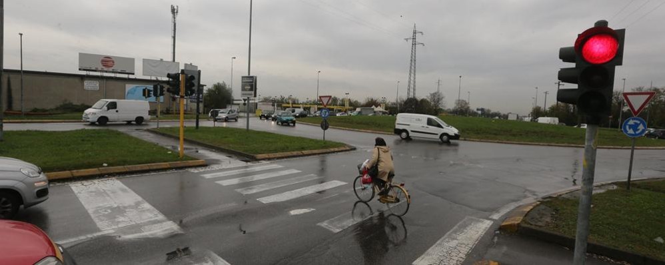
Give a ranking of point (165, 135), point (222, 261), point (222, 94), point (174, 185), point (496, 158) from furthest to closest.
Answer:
point (222, 94), point (165, 135), point (496, 158), point (174, 185), point (222, 261)

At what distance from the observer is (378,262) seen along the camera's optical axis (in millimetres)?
4410

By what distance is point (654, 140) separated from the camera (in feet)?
127

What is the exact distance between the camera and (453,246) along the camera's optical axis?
5090 millimetres

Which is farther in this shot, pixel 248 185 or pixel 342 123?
pixel 342 123

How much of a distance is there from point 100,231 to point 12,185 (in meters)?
1.57

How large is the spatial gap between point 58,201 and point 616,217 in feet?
33.4

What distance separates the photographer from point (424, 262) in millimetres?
4473

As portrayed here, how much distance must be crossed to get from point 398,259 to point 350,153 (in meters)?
11.0

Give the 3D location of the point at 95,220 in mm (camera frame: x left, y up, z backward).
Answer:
(3697, -1373, -5500)

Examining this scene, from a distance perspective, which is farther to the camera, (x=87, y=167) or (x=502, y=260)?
(x=87, y=167)

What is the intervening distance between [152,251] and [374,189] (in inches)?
165

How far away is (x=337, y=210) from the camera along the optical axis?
21.6 feet

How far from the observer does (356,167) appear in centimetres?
1179

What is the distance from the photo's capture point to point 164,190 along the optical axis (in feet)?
24.9

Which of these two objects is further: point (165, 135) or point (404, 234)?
point (165, 135)

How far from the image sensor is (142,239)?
15.9ft

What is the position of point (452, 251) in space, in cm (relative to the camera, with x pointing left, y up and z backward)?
(-166, -165, -489)

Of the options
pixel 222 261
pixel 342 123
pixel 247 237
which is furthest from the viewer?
pixel 342 123

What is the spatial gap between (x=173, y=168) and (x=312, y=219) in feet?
19.5

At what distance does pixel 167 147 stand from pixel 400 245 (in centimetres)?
1178

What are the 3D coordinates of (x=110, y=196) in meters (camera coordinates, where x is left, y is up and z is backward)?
(4.35, -1.26, -6.93)

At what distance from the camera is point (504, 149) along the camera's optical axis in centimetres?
2109
